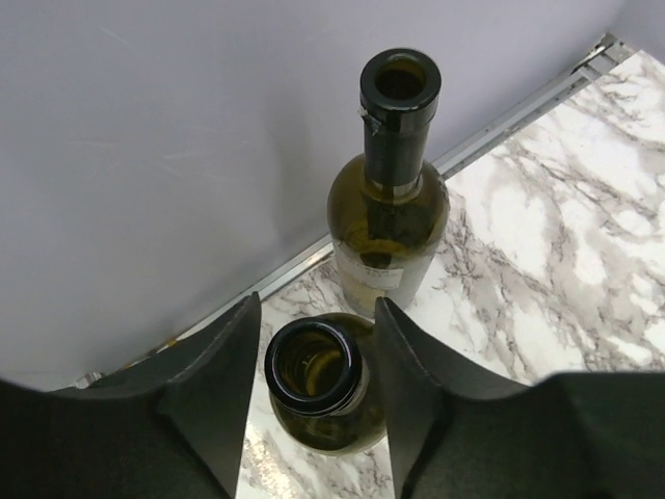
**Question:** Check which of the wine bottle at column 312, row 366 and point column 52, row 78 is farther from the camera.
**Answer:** Point column 52, row 78.

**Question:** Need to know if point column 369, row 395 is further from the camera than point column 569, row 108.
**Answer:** No.

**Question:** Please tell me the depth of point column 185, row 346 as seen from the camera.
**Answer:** About 9.6 centimetres.

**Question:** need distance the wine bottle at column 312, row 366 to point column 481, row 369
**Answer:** About 5.4 centimetres.

